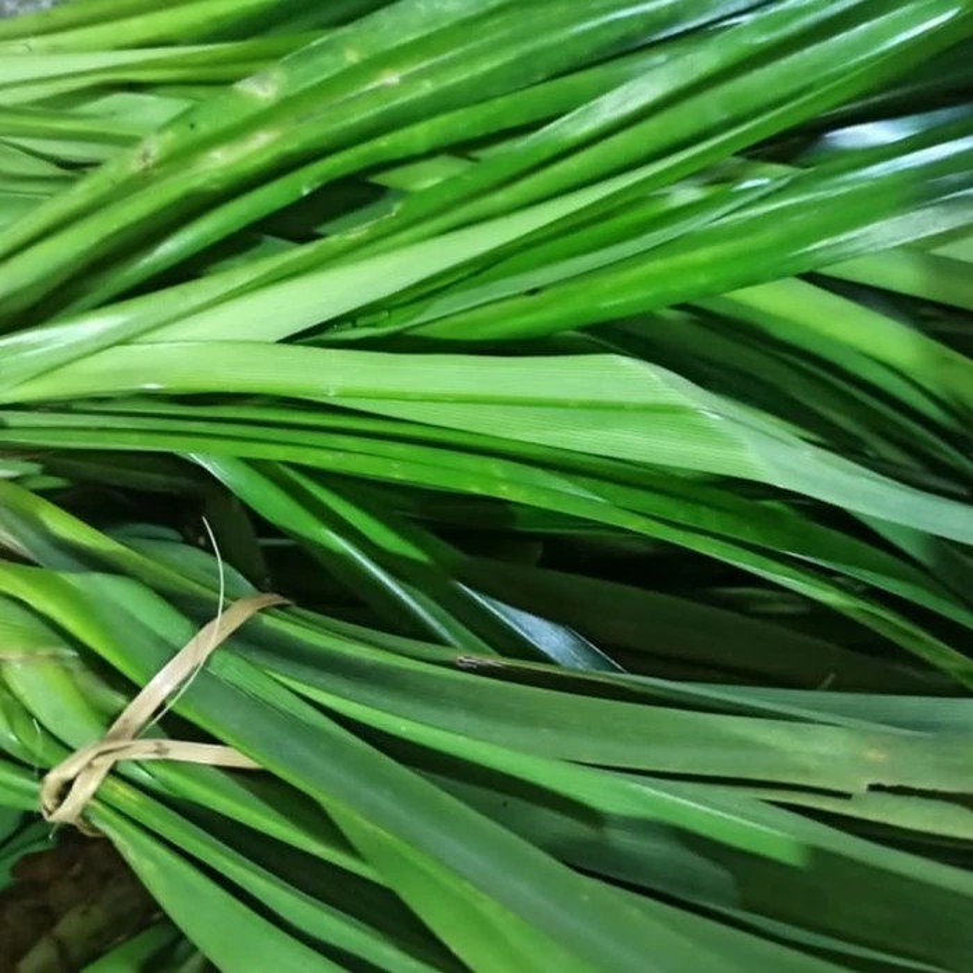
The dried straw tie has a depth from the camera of fifty-five centimetres.
